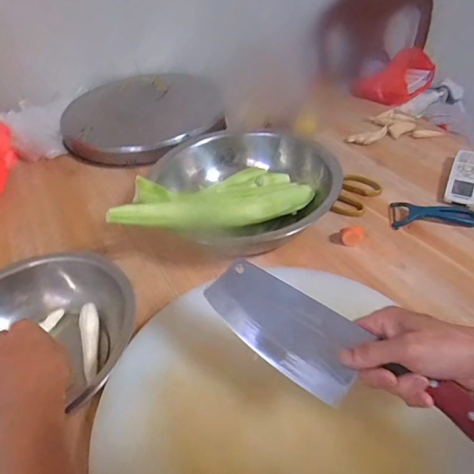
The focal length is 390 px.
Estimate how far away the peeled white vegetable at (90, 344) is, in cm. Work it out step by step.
Edges: (88, 303), (88, 386)
Actual span ~ 11.5 cm
Span in pixels = 386 - 303 = 83 px
Distance from the camera = focal length * actual span / span in pixels = 390 * 11.5 / 83 = 54.0 cm
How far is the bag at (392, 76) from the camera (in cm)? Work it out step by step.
Edges: (358, 97), (423, 50)
Actual span ~ 22.8 cm
Span in pixels = sqrt((423 - 358)**2 + (97 - 50)**2) = 80 px
Distance from the camera = focal length * actual span / span in pixels = 390 * 22.8 / 80 = 111.2 cm
